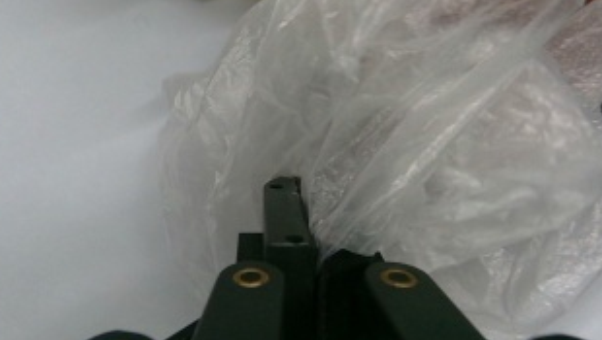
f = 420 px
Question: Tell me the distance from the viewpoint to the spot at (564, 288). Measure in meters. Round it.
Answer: 0.15 meters

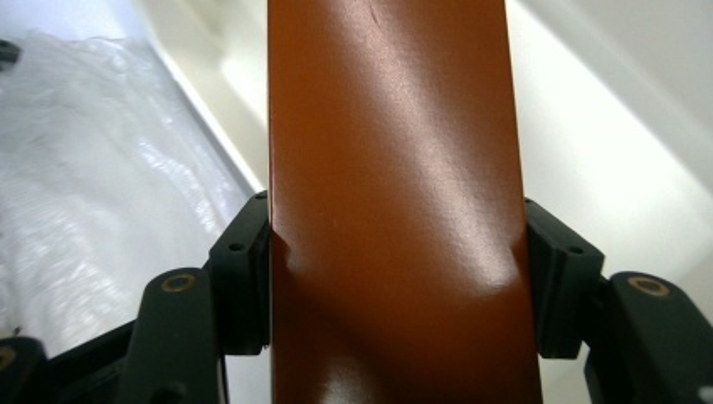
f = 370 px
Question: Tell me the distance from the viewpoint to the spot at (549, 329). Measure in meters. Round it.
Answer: 0.08 meters

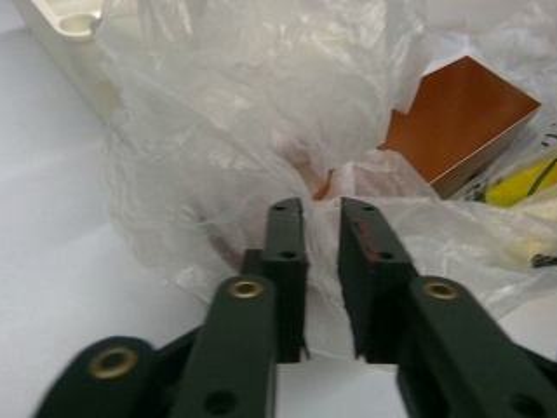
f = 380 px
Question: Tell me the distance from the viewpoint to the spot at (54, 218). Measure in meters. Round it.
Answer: 0.20 meters

